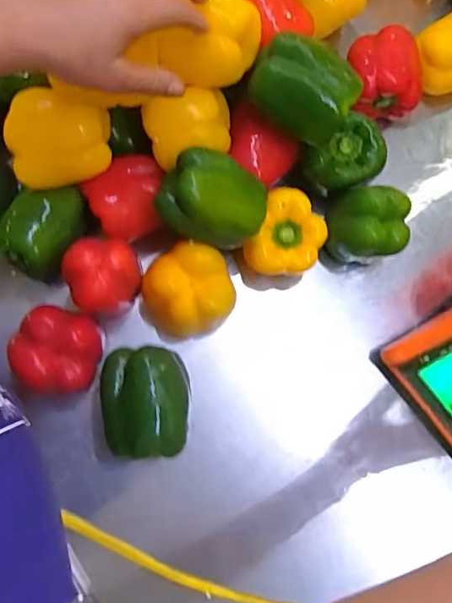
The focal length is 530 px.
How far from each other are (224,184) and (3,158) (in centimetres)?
26.6

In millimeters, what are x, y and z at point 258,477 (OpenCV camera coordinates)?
(52, 299, 925)

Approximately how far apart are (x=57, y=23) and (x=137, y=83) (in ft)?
0.231

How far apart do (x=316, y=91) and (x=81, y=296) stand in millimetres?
274

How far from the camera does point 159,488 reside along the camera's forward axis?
932mm

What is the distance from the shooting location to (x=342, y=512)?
73.3 cm

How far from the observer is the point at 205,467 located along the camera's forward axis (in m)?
0.947

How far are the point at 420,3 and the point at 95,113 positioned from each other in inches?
17.85

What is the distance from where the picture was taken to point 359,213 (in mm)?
517

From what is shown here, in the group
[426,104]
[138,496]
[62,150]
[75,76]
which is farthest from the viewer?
[138,496]

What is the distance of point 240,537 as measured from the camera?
29.54 inches

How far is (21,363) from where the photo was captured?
1.552ft

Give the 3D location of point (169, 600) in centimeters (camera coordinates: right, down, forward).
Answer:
(-7.7, 39.9, 71.8)

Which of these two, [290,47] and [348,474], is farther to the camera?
[348,474]

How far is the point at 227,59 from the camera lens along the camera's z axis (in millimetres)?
476

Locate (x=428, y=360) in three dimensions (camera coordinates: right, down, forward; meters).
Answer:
(0.195, 0.057, 0.534)

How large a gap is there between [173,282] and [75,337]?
102mm

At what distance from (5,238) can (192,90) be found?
0.231 m

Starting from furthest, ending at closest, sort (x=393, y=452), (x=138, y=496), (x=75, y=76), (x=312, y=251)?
(x=138, y=496) > (x=393, y=452) > (x=312, y=251) > (x=75, y=76)

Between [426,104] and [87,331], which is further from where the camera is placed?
[426,104]

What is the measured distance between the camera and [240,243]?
51.7 centimetres

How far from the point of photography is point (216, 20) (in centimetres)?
46.0
